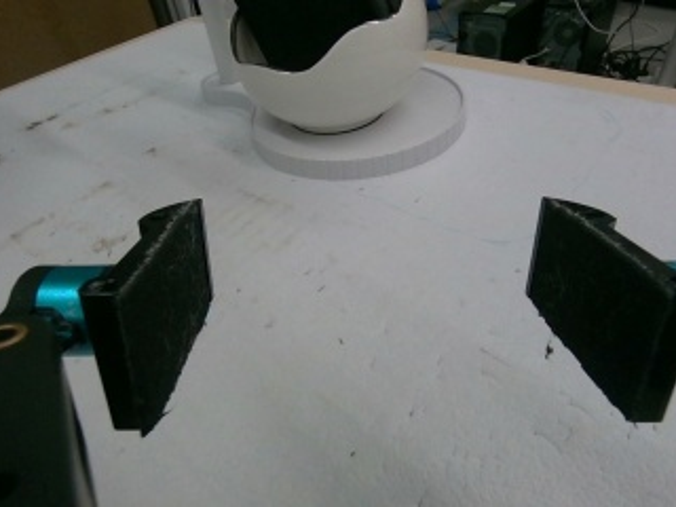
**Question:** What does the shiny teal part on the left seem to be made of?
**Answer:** Coloured metal

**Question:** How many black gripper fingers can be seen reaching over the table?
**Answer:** Two

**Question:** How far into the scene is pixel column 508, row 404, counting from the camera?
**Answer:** 17.9 centimetres

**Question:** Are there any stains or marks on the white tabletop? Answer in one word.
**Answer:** Yes

